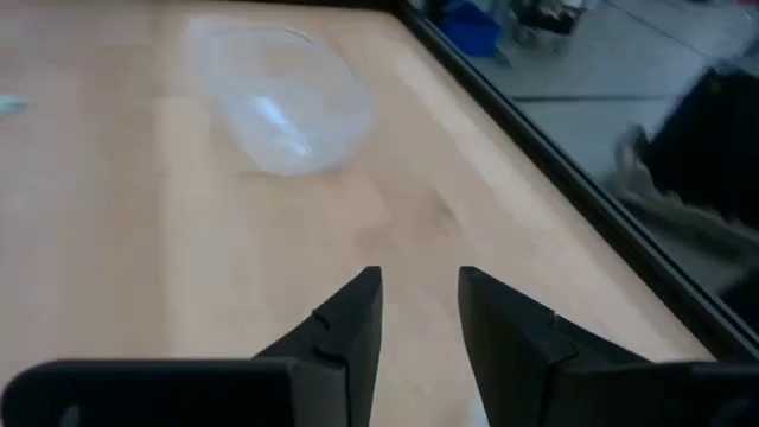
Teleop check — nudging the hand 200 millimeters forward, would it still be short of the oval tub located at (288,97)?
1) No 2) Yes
2) Yes
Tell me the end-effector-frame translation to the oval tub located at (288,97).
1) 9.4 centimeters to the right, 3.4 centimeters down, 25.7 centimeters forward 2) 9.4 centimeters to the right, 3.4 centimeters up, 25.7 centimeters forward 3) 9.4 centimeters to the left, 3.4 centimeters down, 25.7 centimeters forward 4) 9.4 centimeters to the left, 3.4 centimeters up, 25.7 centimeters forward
4) 9.4 centimeters to the left, 3.4 centimeters up, 25.7 centimeters forward
